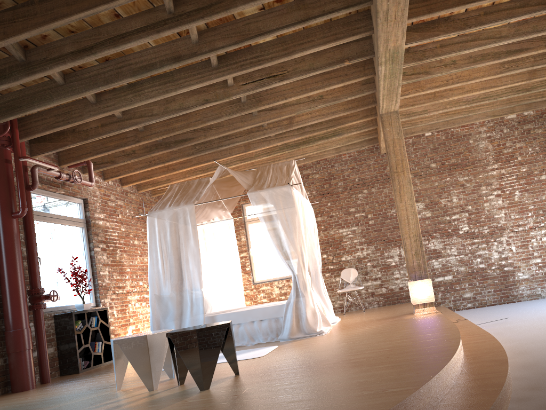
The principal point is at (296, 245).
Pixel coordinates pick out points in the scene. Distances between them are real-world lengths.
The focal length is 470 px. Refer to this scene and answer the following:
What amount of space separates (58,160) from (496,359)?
6674 mm

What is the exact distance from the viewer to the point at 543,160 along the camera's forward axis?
9.30m

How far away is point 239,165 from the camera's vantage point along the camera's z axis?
385 inches

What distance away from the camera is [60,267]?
701 centimetres

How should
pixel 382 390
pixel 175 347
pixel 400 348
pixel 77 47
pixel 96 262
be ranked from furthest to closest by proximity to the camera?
1. pixel 96 262
2. pixel 77 47
3. pixel 400 348
4. pixel 175 347
5. pixel 382 390

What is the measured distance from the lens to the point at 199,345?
376 centimetres

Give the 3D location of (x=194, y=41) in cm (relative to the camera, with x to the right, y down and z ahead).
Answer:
(-109, -215, 496)

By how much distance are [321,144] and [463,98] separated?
2.77 meters

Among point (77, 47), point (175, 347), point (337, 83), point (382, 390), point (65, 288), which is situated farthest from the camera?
point (65, 288)

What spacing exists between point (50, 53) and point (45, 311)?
352 centimetres

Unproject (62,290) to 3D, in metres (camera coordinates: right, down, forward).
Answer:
(-3.46, 0.66, 6.97)

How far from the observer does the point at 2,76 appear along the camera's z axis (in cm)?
474

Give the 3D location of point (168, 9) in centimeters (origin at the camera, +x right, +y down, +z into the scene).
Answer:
(-119, -219, 436)

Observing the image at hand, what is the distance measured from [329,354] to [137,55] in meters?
3.79

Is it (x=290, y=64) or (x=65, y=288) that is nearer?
(x=290, y=64)

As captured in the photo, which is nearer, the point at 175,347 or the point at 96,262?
the point at 175,347

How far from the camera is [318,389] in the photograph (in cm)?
312

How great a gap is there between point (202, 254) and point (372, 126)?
3.94 m

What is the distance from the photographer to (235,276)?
28.1ft

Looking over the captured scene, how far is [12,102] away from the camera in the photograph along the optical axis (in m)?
5.38

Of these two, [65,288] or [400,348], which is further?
[65,288]

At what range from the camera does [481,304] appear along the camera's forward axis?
936cm

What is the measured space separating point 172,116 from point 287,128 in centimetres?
214
